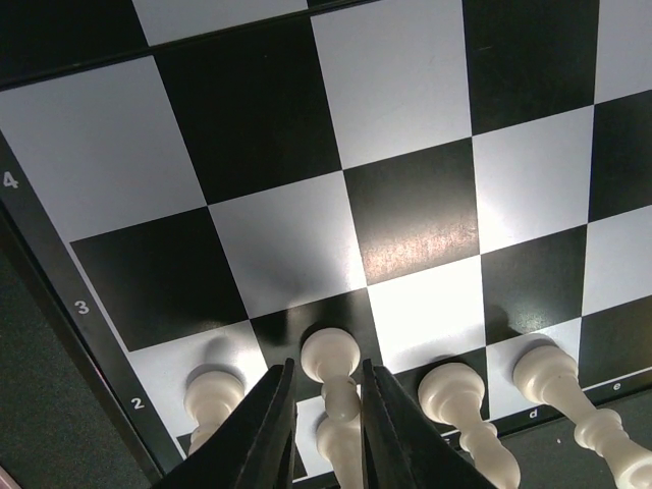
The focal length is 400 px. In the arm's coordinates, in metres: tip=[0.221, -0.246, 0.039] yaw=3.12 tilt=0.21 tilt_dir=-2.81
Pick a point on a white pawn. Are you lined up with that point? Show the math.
White pawn: at (451, 391)
Where the gripper would land: (330, 384)
Gap right in the picture ≈ 0.035 m
Gap up in the picture ≈ -0.013 m
Picture right, in the arm's axes = (cos(yaw), sin(yaw)) = (cos(3.12), sin(3.12)) = (-1.000, 0.022)
Picture up, in the arm's axes = (-sin(yaw), cos(yaw)) = (-0.022, -1.000)
Move = gap right × picture right + gap up × picture up = 0.035 × (-1.000, 0.022) + (-0.013) × (-0.022, -1.000) = (-0.035, 0.014) m
Target = tip + move = (0.221, -0.246) + (-0.035, 0.014) = (0.186, -0.232) m
Distance to move = √((-0.035)² + 0.014²) = 0.038 m
Lined up (within 0.02 m)? 0.038 ≥ 0.02, so no
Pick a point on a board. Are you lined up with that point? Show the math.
Board: at (415, 175)
Where the gripper would land: (330, 384)
Gap right in the picture ≈ 0.022 m
Gap up in the picture ≈ 0.047 m
Picture right, in the arm's axes = (cos(yaw), sin(yaw)) = (cos(3.12), sin(3.12)) = (-1.000, 0.022)
Picture up, in the arm's axes = (-sin(yaw), cos(yaw)) = (-0.022, -1.000)
Move = gap right × picture right + gap up × picture up = 0.022 × (-1.000, 0.022) + 0.047 × (-0.022, -1.000) = (-0.023, -0.047) m
Target = tip + move = (0.221, -0.246) + (-0.023, -0.047) = (0.198, -0.293) m
Distance to move = √((-0.023)² + (-0.047)²) = 0.052 m
Lined up (within 0.02 m)? 0.052 ≥ 0.02, so no
